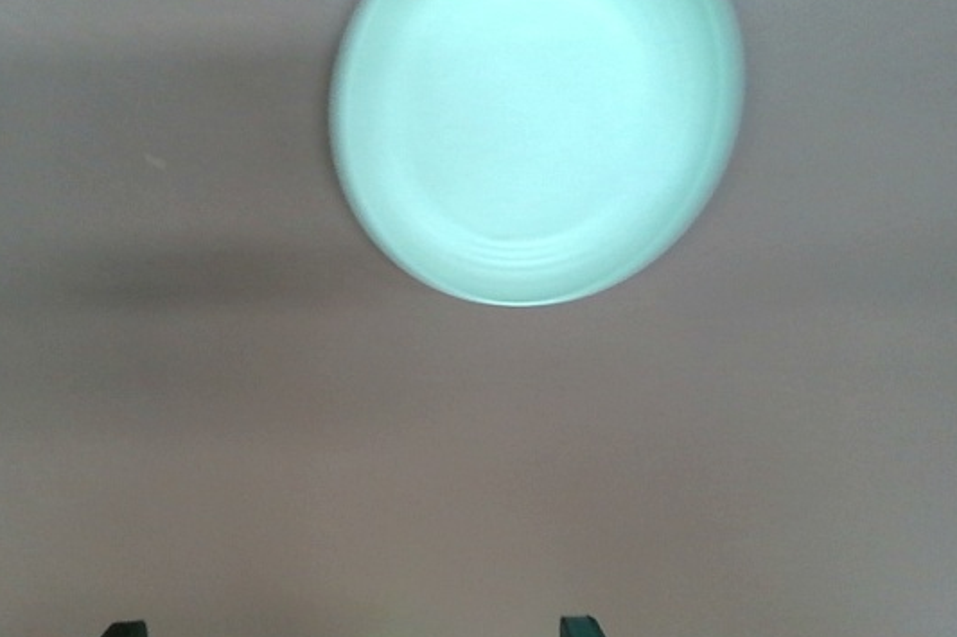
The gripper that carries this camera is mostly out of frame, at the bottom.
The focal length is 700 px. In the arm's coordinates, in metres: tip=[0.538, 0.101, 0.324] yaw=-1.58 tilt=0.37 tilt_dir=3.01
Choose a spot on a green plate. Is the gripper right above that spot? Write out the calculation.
Green plate: pixel (535, 115)
Going straight down, the gripper lands at: (401, 242)
Error right in the picture ~ 0.080 m
Error up in the picture ~ 0.074 m
Picture right, in the arm's axes = (cos(yaw), sin(yaw)) = (cos(-1.58), sin(-1.58)) = (-0.009, -1.000)
Picture up, in the arm's axes = (-sin(yaw), cos(yaw)) = (1.000, -0.009)
Move = error right * picture right + error up * picture up = 0.080 * (-0.009, -1.000) + 0.074 * (1.000, -0.009) = (0.073, -0.081) m
Goal = tip + move = (0.538, 0.101) + (0.073, -0.081) = (0.611, 0.020) m
Length of the move = sqrt(0.073**2 + (-0.081)**2) = 0.109 m
Lined up (within 0.02 m)? 0.109 >= 0.02, so no
